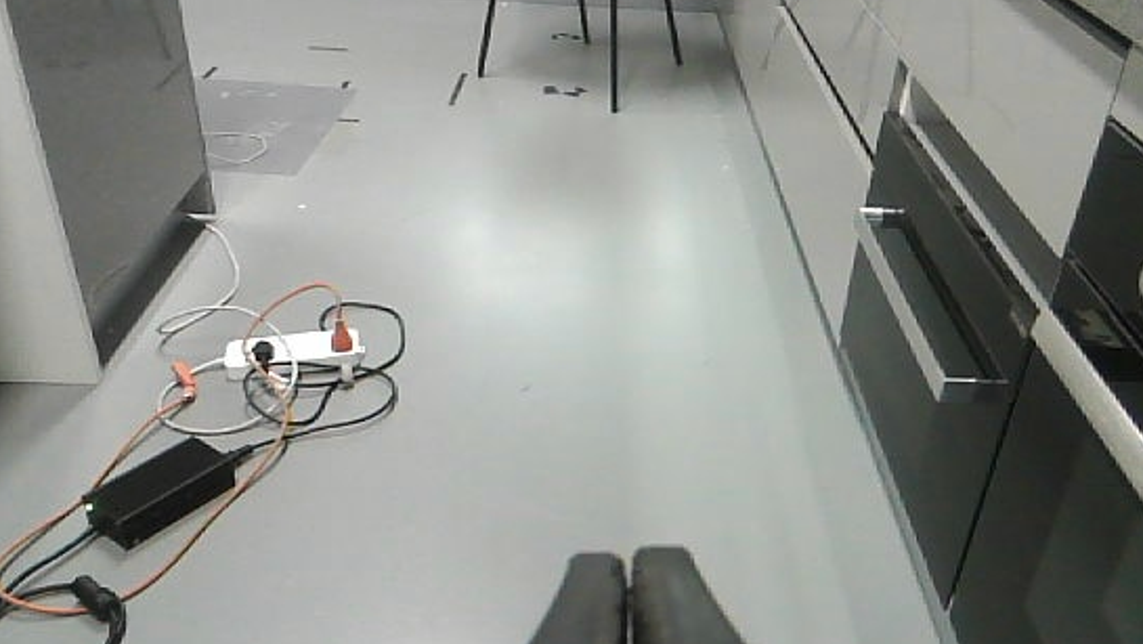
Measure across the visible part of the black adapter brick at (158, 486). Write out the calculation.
Real size ~ 9.7 cm
Endpoints: (144, 462), (178, 519)
Size in pixels = sqrt((178 - 144)**2 + (519 - 462)**2) = 66 px
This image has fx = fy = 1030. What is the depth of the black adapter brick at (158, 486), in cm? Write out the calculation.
Depth = focal length * real size / size in pixels = 1030 * 9.7 / 66 = 151.4 cm
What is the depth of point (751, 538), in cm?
146.5
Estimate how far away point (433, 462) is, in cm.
155.7
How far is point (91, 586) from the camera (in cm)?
129.8
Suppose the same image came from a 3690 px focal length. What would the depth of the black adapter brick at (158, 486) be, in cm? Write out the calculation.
Depth = focal length * real size / size in pixels = 3690 * 9.7 / 66 = 542.3 cm
